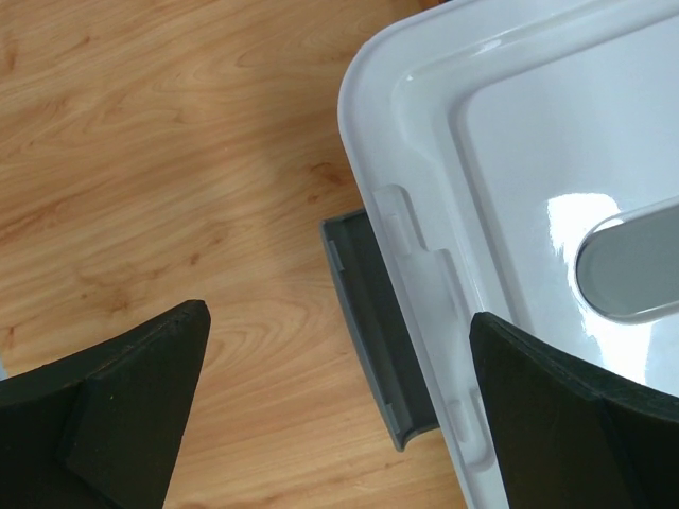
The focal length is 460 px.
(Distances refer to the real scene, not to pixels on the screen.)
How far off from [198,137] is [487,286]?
0.786 ft

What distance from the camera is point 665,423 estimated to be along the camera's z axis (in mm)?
61

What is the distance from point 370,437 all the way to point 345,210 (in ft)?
0.537

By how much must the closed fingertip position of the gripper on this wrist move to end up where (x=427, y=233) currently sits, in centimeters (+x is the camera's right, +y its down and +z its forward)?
(3.2, -2.7, 1.3)

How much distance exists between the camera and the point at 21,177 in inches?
13.26

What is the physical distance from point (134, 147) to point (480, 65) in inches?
10.19

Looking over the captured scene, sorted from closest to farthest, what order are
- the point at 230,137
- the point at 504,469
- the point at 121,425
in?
the point at 121,425 → the point at 504,469 → the point at 230,137

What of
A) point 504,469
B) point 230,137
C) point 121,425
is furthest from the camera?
point 230,137

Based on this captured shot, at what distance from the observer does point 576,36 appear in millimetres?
153

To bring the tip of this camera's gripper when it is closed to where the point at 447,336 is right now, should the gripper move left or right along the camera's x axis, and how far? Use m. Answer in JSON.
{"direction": "right", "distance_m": 0.040}

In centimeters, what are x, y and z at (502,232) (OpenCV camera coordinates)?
(5.7, -0.8, 16.0)

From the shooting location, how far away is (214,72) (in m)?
0.318

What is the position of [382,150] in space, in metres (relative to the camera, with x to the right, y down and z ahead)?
(0.015, -0.037, 0.164)

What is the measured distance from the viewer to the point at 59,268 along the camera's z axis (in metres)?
0.340

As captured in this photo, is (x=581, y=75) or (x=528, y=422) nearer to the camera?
(x=528, y=422)

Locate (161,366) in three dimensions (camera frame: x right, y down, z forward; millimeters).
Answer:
(-44, 28, 113)

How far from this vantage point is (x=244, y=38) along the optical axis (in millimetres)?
314

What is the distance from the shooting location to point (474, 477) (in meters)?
0.173

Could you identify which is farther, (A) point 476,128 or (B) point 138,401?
(A) point 476,128

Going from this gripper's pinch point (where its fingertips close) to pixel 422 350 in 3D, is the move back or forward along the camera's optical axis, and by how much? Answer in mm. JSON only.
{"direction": "forward", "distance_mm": 22}

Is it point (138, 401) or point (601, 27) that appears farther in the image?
point (601, 27)

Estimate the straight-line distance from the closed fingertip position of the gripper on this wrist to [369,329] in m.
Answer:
0.041

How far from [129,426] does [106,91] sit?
0.301 metres

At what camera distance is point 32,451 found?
0.067 meters

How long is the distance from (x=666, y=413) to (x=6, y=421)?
9.6 centimetres

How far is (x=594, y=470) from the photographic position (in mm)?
76

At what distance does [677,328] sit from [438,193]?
0.094 metres
